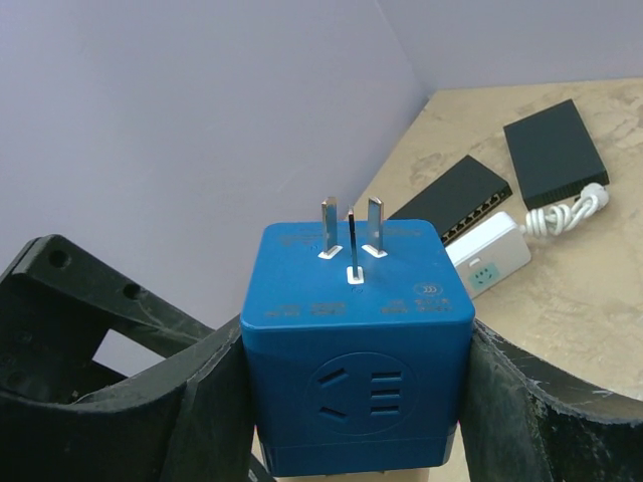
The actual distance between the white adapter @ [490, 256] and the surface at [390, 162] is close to 36.5 cm.
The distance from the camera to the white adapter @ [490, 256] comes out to 47.3 cm.
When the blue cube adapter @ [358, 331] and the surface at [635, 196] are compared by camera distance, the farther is the surface at [635, 196].
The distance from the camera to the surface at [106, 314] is 20.0 cm.
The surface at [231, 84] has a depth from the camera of 64.2 cm.
